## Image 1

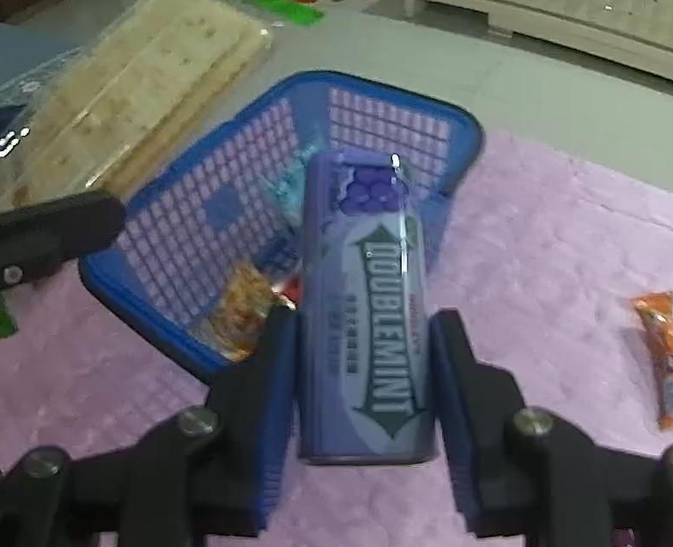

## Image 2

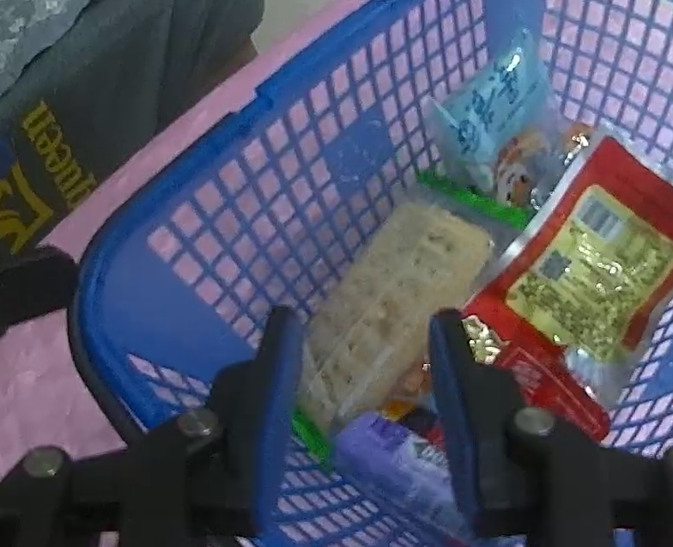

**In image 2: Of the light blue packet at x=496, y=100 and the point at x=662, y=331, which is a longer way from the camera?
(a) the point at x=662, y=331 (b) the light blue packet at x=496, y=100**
b

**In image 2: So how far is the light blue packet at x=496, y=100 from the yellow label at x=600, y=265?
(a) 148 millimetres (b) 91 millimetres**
b

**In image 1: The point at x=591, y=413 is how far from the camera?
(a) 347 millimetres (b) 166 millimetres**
a

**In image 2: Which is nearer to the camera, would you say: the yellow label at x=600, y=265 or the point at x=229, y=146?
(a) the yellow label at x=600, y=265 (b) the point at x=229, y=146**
b

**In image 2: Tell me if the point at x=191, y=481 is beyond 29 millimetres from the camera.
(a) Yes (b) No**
a

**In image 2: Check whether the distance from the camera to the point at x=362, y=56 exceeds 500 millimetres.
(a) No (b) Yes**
a

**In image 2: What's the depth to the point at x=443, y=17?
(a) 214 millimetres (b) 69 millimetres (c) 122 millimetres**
a

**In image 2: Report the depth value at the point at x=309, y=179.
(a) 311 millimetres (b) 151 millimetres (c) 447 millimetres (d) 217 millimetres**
d

